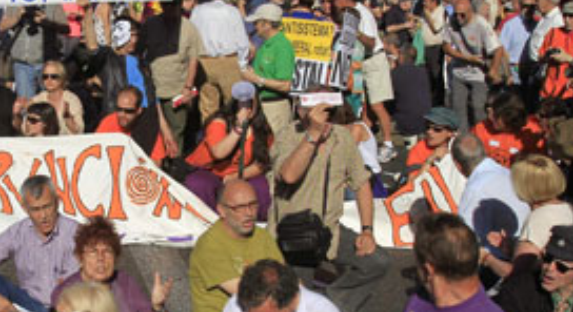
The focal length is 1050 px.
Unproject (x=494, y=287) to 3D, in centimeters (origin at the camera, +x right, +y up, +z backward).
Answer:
(118, -76, -622)

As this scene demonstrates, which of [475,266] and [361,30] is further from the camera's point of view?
[361,30]

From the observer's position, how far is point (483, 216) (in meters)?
6.65

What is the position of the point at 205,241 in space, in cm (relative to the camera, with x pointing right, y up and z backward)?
(-43, -45, -554)

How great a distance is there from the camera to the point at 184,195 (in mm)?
8109

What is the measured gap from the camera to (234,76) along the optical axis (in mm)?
10396

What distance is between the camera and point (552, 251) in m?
5.22

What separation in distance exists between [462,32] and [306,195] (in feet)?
20.7

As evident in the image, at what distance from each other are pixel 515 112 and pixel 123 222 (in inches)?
119

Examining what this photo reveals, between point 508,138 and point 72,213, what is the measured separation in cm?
328

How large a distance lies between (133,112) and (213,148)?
78 cm

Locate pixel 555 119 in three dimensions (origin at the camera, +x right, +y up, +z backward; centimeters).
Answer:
(227, 31, -936)

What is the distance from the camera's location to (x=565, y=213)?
5.88 metres

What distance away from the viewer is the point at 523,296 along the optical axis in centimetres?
530

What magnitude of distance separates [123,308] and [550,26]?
739cm

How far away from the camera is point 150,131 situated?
8.53m

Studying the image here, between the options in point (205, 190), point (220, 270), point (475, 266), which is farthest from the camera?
point (205, 190)

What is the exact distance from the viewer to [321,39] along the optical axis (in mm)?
9652

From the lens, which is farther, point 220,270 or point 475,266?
point 220,270

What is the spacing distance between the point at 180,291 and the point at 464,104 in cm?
622

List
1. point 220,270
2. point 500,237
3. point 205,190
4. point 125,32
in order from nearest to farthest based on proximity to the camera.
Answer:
point 220,270
point 500,237
point 205,190
point 125,32

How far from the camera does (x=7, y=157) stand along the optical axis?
7.96 m

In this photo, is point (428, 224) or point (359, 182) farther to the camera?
point (359, 182)
